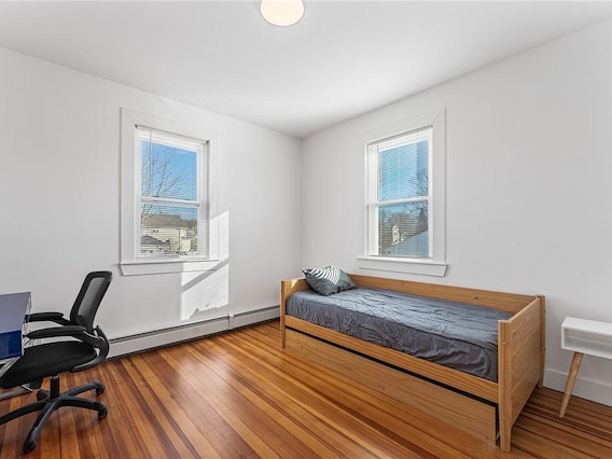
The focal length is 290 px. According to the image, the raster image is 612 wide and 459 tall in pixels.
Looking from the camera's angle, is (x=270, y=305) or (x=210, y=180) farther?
(x=270, y=305)

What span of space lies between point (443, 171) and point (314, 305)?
1.85 meters

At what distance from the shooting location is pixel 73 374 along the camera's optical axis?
2391 mm

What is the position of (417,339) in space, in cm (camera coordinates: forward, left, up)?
(206, -78, -78)

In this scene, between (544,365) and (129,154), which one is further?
(129,154)

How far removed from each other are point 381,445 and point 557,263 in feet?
6.30

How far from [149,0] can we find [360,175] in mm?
2665

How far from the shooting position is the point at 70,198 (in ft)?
8.14

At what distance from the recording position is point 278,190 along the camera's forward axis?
4214 millimetres

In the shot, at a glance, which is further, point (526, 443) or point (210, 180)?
point (210, 180)

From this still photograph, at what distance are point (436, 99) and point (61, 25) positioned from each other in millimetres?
3256

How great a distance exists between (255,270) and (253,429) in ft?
7.55

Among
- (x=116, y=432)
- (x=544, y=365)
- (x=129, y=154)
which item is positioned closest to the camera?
(x=116, y=432)

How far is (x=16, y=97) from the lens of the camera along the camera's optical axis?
2.24 m

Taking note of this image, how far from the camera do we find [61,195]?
2440 millimetres

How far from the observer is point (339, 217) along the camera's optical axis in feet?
12.9

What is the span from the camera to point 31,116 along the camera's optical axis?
7.55 ft

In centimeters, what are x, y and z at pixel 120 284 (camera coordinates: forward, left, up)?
(274, 184, -55)

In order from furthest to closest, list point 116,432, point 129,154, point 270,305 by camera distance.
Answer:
1. point 270,305
2. point 129,154
3. point 116,432

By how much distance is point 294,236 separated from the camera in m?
4.41

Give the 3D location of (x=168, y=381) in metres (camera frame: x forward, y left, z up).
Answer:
(2.29, 1.13, -1.25)

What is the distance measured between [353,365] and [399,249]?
4.94ft

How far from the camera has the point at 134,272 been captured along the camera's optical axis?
111 inches
